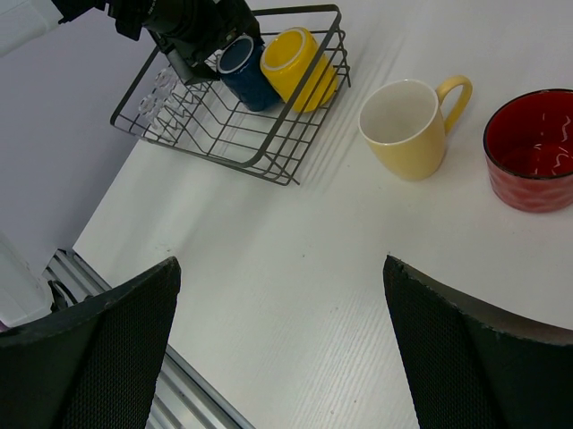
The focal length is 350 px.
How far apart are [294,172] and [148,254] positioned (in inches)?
12.42

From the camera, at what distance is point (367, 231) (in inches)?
16.75

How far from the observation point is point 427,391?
103 millimetres

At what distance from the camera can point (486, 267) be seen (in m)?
0.346

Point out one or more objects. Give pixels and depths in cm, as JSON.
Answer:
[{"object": "cream mug", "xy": [408, 124], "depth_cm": 40.1}]

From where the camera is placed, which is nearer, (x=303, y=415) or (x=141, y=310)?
(x=141, y=310)

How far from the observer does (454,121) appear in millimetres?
393

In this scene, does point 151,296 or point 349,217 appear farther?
point 349,217

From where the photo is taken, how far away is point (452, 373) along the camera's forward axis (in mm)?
87

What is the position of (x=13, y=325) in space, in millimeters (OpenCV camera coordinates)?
(-349, 143, 445)

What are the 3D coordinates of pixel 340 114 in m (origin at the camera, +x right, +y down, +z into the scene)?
(0.082, -0.149, 0.517)

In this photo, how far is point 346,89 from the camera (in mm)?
530

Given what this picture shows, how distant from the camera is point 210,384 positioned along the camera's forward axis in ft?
1.492

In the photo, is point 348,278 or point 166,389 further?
point 166,389

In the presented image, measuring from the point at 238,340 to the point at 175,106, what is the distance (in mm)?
460

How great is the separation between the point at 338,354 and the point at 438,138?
255 mm

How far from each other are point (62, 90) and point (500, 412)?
0.867m

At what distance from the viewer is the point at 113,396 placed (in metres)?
0.090
